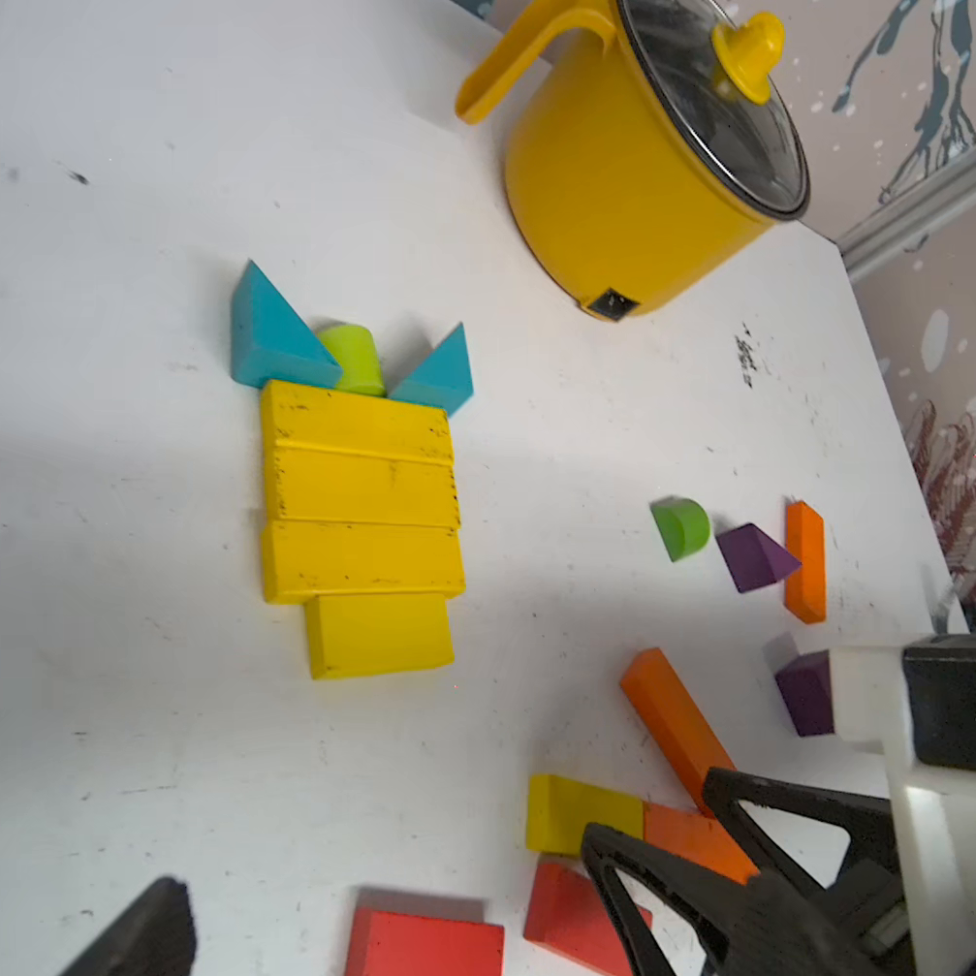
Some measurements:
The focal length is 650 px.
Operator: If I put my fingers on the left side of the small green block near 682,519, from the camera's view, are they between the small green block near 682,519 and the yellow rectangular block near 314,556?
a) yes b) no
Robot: a
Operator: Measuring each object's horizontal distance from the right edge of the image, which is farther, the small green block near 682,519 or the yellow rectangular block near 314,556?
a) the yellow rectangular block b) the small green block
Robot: a
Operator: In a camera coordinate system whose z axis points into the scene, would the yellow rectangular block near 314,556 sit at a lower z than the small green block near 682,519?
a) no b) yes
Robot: b
